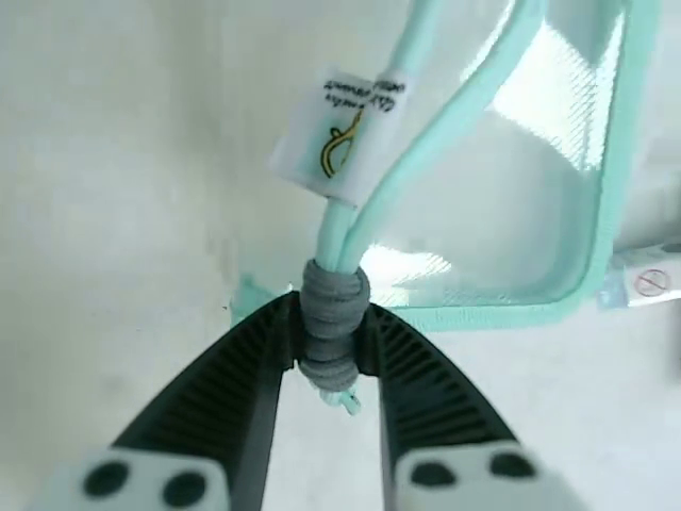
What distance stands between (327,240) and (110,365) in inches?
4.76

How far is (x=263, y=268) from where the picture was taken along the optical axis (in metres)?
0.181

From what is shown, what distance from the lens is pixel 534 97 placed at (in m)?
0.171

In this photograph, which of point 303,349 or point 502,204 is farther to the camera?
point 502,204

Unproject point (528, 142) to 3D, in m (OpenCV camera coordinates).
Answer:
(0.064, -0.041, 0.175)

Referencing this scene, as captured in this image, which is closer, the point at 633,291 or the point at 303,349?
the point at 303,349

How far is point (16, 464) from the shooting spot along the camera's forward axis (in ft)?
0.636

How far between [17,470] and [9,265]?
8.8 centimetres

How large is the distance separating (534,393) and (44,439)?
0.204 metres

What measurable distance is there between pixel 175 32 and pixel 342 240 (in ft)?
0.312

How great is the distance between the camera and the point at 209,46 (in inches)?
6.16

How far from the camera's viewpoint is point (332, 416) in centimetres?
20.1

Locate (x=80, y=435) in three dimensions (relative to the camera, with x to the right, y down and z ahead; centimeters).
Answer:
(-10.9, 7.2, 19.3)

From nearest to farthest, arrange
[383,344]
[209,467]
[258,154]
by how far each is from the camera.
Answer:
1. [209,467]
2. [383,344]
3. [258,154]

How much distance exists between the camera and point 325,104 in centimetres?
11.7

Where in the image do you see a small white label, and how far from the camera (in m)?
[341,133], 0.113 m

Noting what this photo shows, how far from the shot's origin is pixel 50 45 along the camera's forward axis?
6.01 inches

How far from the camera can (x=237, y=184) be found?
0.171m
